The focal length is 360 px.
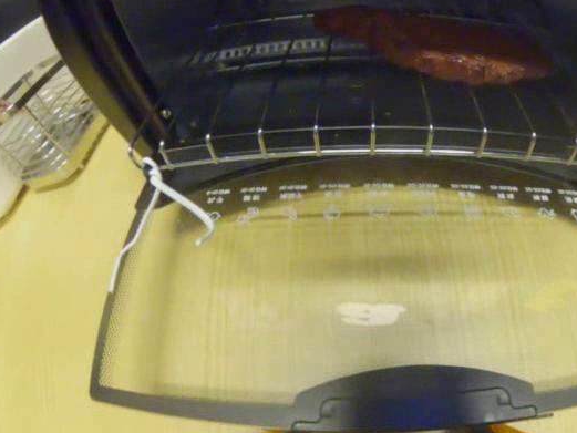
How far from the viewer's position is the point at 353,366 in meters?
0.139

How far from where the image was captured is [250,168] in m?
0.191

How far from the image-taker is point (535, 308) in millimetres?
134

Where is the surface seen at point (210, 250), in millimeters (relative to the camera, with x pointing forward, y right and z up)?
(193, -43, -20)

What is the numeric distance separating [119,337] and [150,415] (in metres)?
0.052

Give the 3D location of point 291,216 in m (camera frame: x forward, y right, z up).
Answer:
(0.194, 0.002, 0.000)

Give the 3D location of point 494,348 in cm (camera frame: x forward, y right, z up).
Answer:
(12.8, 9.1, -6.6)

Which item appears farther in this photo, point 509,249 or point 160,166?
point 160,166

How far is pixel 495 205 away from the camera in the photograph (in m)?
0.172

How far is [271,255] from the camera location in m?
0.183

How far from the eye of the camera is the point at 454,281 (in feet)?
0.501

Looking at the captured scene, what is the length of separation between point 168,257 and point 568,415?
23.2cm

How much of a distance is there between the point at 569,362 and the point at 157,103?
256mm

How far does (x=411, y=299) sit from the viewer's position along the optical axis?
0.500ft

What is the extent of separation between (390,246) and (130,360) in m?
0.156

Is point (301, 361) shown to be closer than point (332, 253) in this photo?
Yes

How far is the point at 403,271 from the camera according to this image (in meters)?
0.162

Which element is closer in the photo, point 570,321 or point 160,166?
point 570,321

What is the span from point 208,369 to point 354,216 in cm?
11.6

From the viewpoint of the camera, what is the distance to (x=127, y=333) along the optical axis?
0.576 ft

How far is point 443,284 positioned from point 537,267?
0.176 ft
